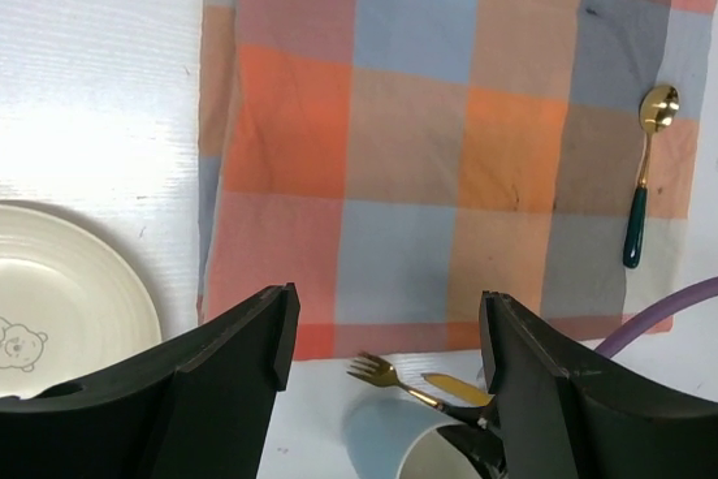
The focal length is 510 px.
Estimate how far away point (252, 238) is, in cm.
38.7
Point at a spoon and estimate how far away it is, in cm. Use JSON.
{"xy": [644, 175], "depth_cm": 51.7}
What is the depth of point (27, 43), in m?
0.327
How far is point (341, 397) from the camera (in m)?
0.444
